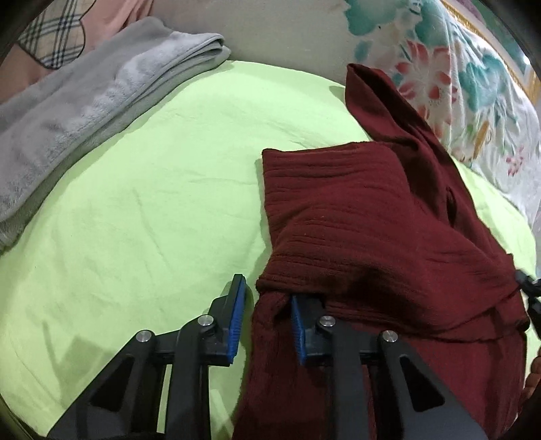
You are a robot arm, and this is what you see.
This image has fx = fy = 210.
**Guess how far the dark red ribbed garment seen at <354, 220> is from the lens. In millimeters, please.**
106

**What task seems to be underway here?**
Someone or something seems to be folding or arranging a piece of clothing on a bed.

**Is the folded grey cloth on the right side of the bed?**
No, the folded grey cloth is on the left side of the view.

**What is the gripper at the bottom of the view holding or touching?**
A dark red garment

